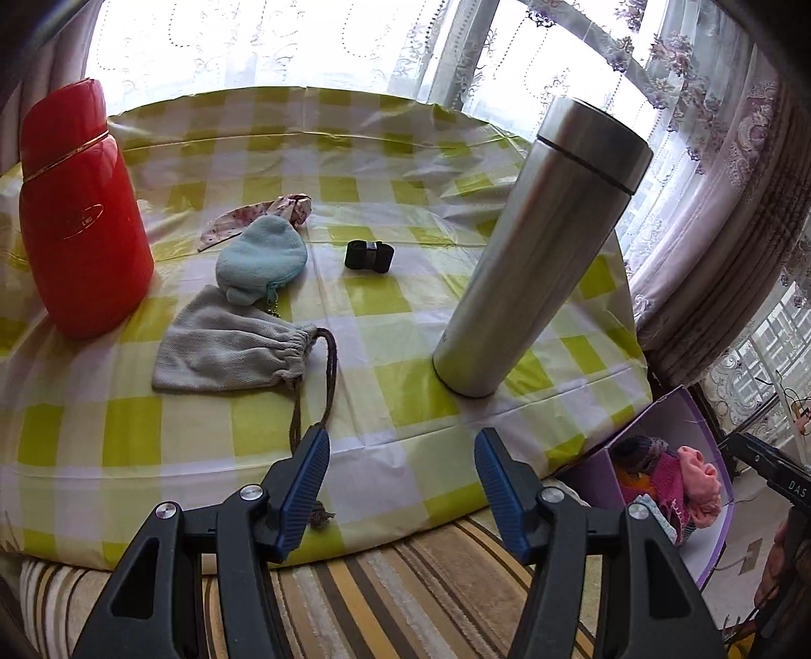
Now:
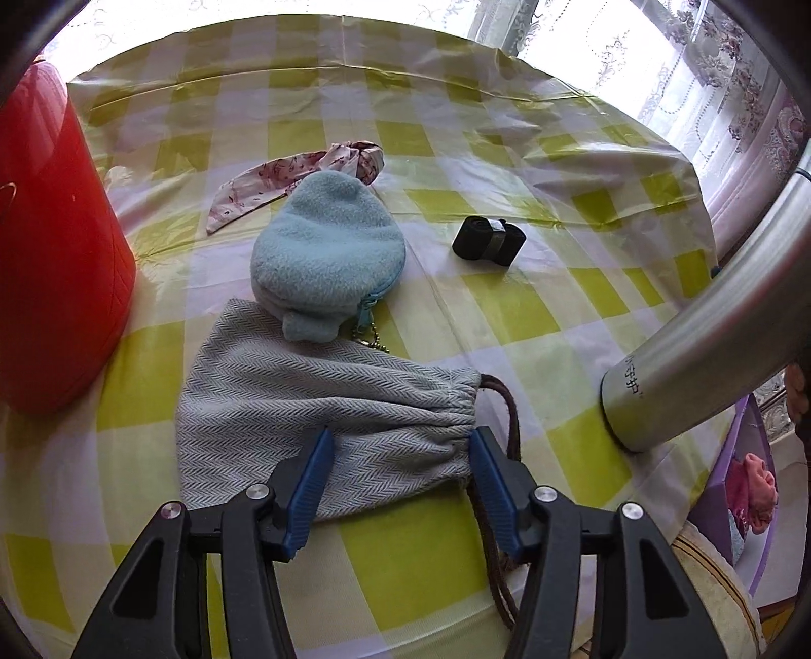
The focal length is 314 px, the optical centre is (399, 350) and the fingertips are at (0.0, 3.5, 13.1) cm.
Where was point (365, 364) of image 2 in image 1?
[262, 316]
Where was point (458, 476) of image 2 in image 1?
[284, 376]
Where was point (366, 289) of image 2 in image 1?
[270, 278]
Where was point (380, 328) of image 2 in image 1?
[281, 304]
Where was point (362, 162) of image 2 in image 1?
[296, 209]
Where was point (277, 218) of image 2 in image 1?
[234, 243]
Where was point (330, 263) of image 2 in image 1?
[253, 264]
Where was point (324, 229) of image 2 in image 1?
[259, 249]
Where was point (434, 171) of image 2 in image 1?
[355, 213]
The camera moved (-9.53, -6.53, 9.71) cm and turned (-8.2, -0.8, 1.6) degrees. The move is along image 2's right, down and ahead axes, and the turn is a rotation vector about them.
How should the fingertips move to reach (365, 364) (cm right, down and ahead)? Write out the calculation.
In image 1: (262, 316)
Lens distortion: too large to triangulate
Depth: about 13.6 cm
Right of the camera = (x - centre x) * depth / focal length = (365 - 399) * 13.6 / 314 = -1.5 cm
Down from the camera = (y - centre y) * depth / focal length = (364 - 350) * 13.6 / 314 = 0.6 cm
From the fingertips = (right, down, depth) - fingertips = (-1.5, 0.6, 13.6) - (0.0, 3.5, 13.1) = (-1.5, -2.9, 0.5) cm
Would closing now pinch that exact spot? no
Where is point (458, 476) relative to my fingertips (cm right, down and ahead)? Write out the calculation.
In image 1: (284, 376)
Lens distortion: small
Without the rotation = (284, 376) rotated by (8.2, 0.8, -1.6) degrees = (289, 334)
Disparity in x = 289 - 458 = -169 px
Pixels from centre = 289 - 399 = -110 px
Depth = (focal length * move right - pixels from centre * move ahead) / disparity = (314 * (-9.53) - (-110) * 9.71) / (-169) = (-2992.42 - (-1068.1)) / (-169) = -1924.32 / (-169) = 11.4 cm
Right of the camera: about 2.3 cm
Down from the camera: about 4.9 cm
From the fingertips = (right, down, depth) - fingertips = (2.3, 4.9, 11.4) - (0.0, 3.5, 13.1) = (2.3, 1.4, -1.7) cm
Would closing now pinch that exact spot? maybe
